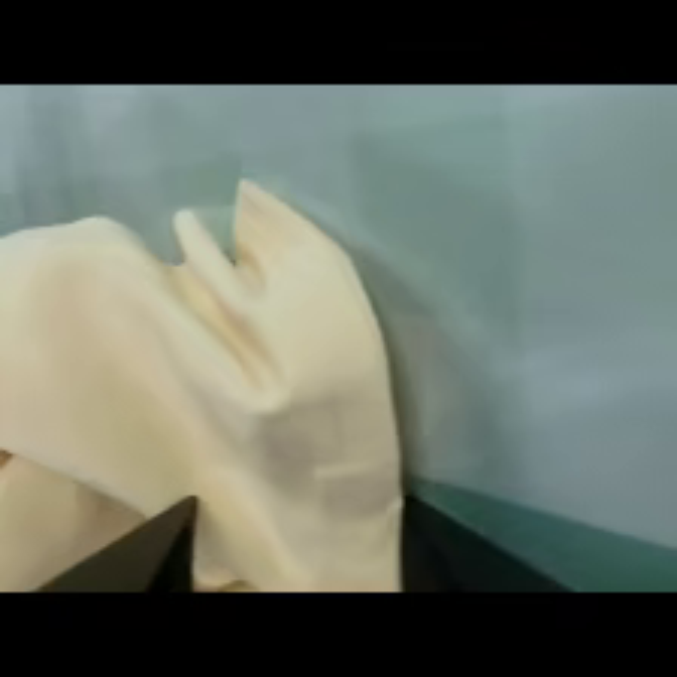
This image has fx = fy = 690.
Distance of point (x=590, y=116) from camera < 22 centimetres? Yes.
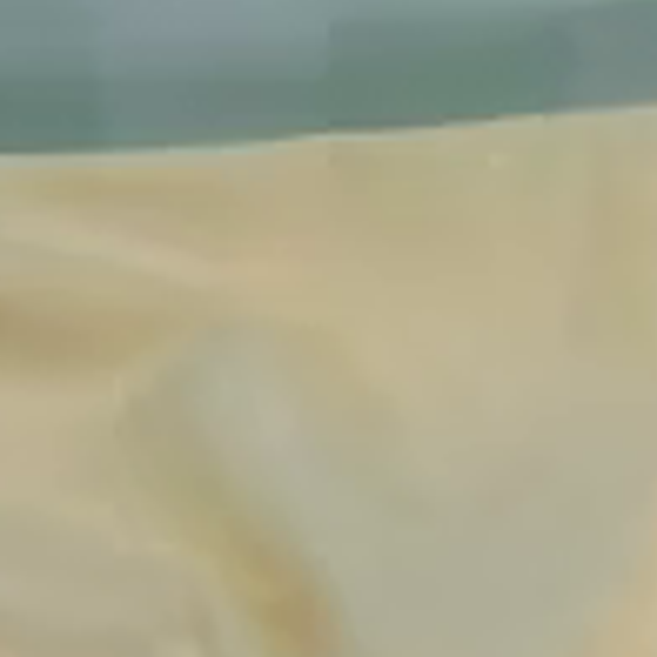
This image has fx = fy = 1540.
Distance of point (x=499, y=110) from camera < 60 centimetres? Yes.
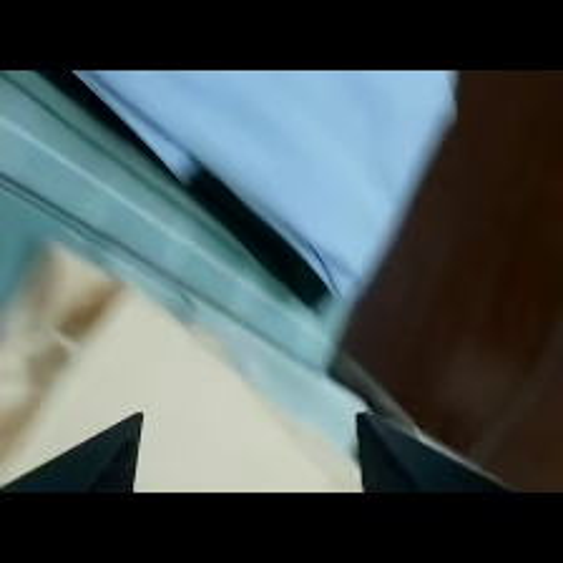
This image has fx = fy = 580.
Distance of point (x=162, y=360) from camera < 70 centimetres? Yes.
